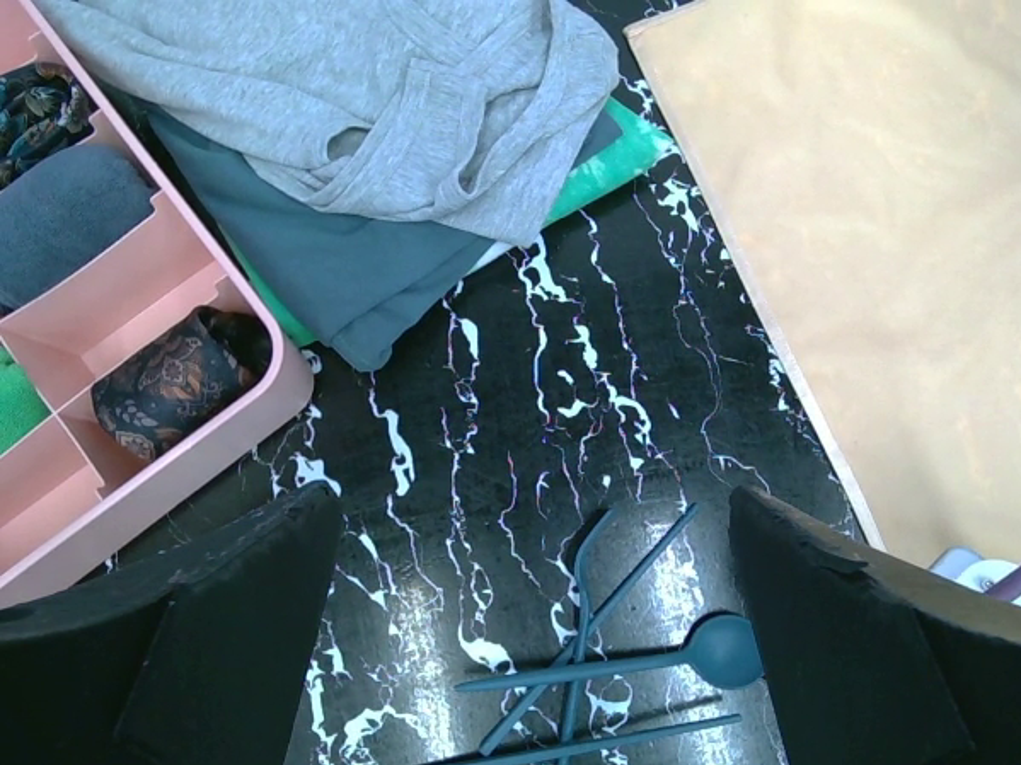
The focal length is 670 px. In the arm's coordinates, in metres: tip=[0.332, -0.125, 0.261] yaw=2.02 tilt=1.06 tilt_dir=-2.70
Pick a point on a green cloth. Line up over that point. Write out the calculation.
Green cloth: at (24, 409)
Going straight down, the gripper lands at: (535, 527)
Offset right in the picture: about -0.260 m
Offset up in the picture: about 0.053 m
Picture right, in the arm's axes = (cos(yaw), sin(yaw)) = (cos(2.02), sin(2.02)) = (-0.434, 0.901)
Picture up, in the arm's axes = (-sin(yaw), cos(yaw)) = (-0.901, -0.434)
Move = offset right * picture right + offset up * picture up = -0.260 * (-0.434, 0.901) + 0.053 * (-0.901, -0.434) = (0.065, -0.257) m
New position = tip + move = (0.332, -0.125) + (0.065, -0.257) = (0.397, -0.382) m
Distance to move = sqrt(0.065^2 + (-0.257)^2) = 0.265 m
Already lined up (within 0.02 m)? 0.265 >= 0.02, so no
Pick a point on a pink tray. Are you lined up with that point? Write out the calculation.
Pink tray: at (51, 472)
Going straight down, the gripper lands at: (535, 527)
Offset right in the picture: about -0.275 m
Offset up in the picture: about 0.026 m
Picture right, in the arm's axes = (cos(yaw), sin(yaw)) = (cos(2.02), sin(2.02)) = (-0.434, 0.901)
Picture up, in the arm's axes = (-sin(yaw), cos(yaw)) = (-0.901, -0.434)
Move = offset right * picture right + offset up * picture up = -0.275 * (-0.434, 0.901) + 0.026 * (-0.901, -0.434) = (0.096, -0.259) m
New position = tip + move = (0.332, -0.125) + (0.096, -0.259) = (0.428, -0.384) m
Distance to move = sqrt(0.096^2 + (-0.259)^2) = 0.276 m
Lined up (within 0.02 m)? 0.276 >= 0.02, so no
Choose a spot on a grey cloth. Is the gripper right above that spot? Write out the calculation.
Grey cloth: at (449, 111)
Going straight down, the gripper lands at: (535, 527)
Offset right in the picture: about -0.053 m
Offset up in the picture: about 0.231 m
Picture right, in the arm's axes = (cos(yaw), sin(yaw)) = (cos(2.02), sin(2.02)) = (-0.434, 0.901)
Picture up, in the arm's axes = (-sin(yaw), cos(yaw)) = (-0.901, -0.434)
Move = offset right * picture right + offset up * picture up = -0.053 * (-0.434, 0.901) + 0.231 * (-0.901, -0.434) = (-0.185, -0.148) m
New position = tip + move = (0.332, -0.125) + (-0.185, -0.148) = (0.147, -0.273) m
Distance to move = sqrt((-0.185)^2 + (-0.148)^2) = 0.237 m
Lined up (within 0.02 m)? 0.237 >= 0.02, so no
